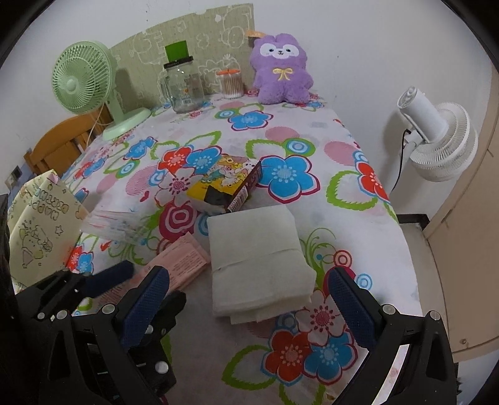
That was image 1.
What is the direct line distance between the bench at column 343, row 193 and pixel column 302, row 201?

0.049 metres.

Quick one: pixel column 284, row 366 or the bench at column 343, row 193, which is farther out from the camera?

The bench at column 343, row 193.

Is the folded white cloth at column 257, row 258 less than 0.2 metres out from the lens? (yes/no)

Yes.

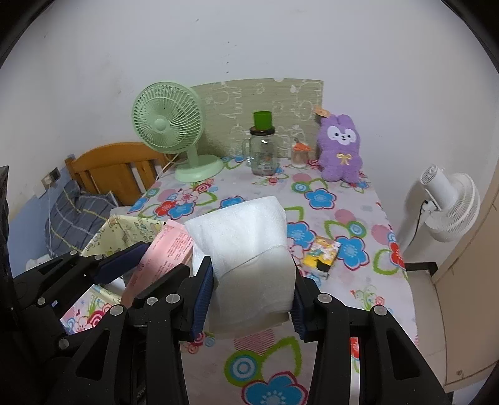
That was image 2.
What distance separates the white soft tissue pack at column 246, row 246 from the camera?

0.106 metres.

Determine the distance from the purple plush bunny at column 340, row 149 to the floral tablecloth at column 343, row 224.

0.230 metres.

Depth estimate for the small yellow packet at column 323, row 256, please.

0.307 metres.

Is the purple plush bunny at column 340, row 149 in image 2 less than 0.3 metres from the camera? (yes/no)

No.

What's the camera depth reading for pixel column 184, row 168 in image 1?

0.252 metres.

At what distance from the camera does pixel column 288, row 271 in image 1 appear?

0.119 metres.

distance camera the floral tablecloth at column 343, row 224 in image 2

0.389 metres.

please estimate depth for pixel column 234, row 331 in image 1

0.121 metres.

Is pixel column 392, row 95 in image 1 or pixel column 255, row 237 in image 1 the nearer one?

Pixel column 255, row 237 in image 1.

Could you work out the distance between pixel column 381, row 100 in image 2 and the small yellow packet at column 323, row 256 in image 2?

0.559 metres.

